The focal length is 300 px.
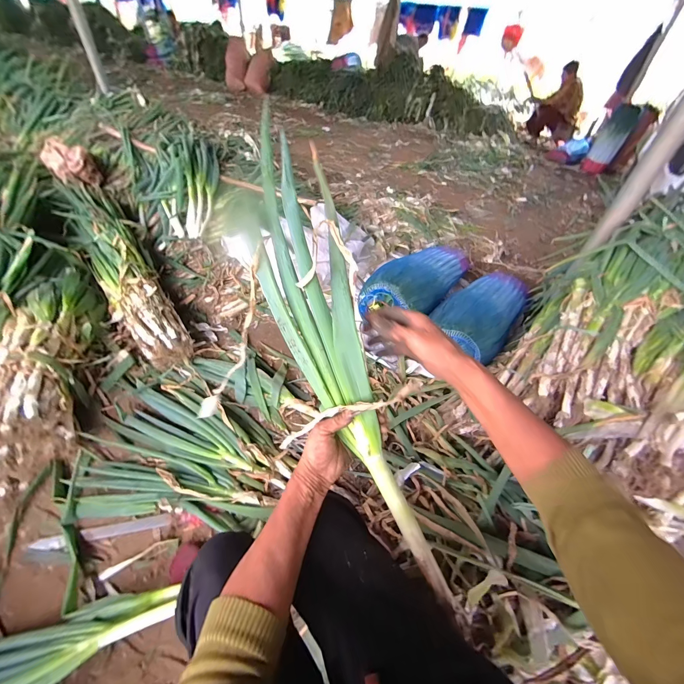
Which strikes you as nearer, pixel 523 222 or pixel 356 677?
pixel 356 677

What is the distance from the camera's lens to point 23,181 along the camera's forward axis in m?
1.139

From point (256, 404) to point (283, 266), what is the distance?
715 mm

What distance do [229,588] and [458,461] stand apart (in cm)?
71.9

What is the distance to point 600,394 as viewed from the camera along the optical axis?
29.45 inches

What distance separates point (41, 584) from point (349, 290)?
0.962m

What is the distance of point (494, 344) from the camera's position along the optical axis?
1068 millimetres

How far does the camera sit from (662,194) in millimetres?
1023

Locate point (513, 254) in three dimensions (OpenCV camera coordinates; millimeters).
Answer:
(1077, -546, 1889)

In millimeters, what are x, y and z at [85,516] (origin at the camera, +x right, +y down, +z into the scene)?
(-661, 450, 777)

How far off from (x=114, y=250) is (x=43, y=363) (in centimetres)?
47.6

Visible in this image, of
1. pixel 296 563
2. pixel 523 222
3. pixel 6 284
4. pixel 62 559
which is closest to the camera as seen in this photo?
pixel 296 563

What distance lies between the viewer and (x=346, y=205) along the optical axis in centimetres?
210.9

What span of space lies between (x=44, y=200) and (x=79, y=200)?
0.364 ft

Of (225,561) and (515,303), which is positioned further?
(515,303)

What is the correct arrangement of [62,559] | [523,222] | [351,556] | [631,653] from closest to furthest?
[631,653], [351,556], [62,559], [523,222]

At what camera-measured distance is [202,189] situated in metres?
1.410

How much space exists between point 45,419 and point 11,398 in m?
0.096

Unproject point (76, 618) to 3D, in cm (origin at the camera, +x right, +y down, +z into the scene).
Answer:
(-55.9, 58.2, 63.3)

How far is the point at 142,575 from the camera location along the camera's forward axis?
720mm

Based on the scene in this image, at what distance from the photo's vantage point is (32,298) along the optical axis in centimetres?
100.5

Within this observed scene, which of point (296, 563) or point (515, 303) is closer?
point (296, 563)

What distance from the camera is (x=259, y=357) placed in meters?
1.155
